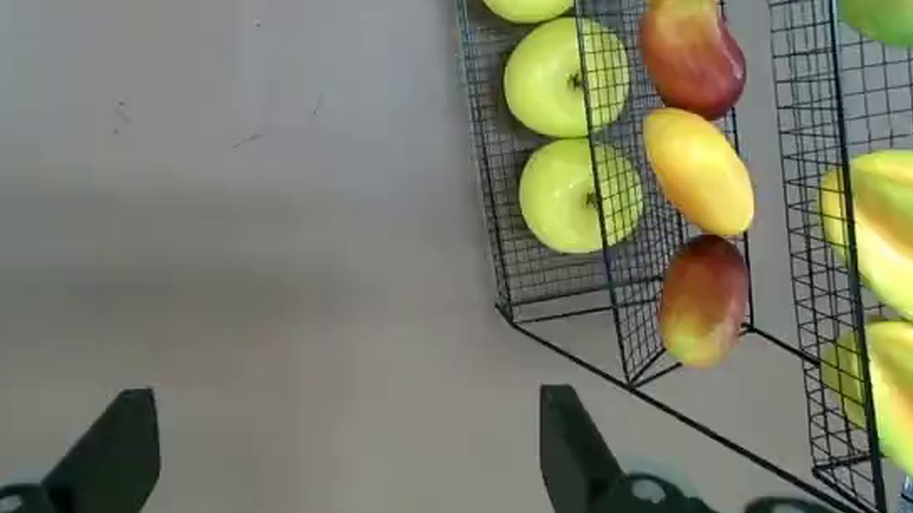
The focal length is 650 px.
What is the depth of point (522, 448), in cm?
69.5
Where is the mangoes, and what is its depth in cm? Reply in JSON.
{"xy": [699, 170], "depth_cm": 46.4}
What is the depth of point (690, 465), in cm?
71.0
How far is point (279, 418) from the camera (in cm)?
67.3
